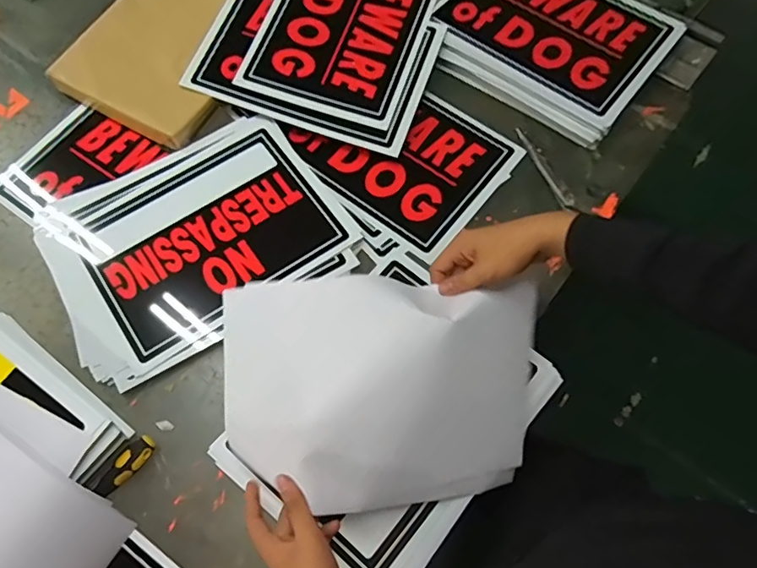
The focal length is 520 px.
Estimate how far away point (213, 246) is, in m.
0.72
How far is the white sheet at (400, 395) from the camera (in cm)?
58.0
